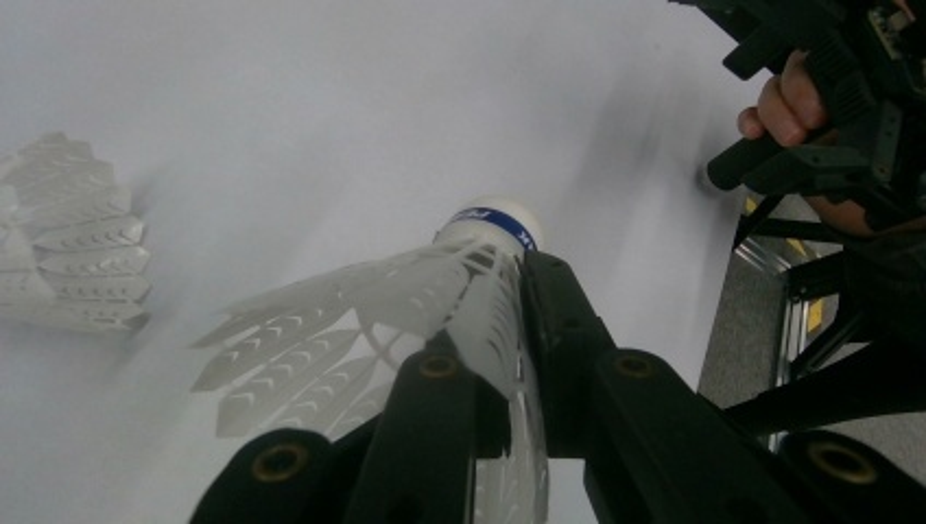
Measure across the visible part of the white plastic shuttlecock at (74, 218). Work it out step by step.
True size ≈ 6.0 cm
Edges: (74, 143), (74, 328)
Apparent size = 328 - 143 = 185 px
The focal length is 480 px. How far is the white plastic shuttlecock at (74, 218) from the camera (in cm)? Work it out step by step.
Distance = focal length * true size / apparent size = 480 * 6.0 / 185 = 15.6 cm
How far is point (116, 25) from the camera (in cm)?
21.3
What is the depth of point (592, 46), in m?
0.336
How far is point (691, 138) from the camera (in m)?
0.340
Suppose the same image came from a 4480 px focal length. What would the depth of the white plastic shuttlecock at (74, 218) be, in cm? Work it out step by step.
Distance = focal length * true size / apparent size = 4480 * 6.0 / 185 = 145.3 cm
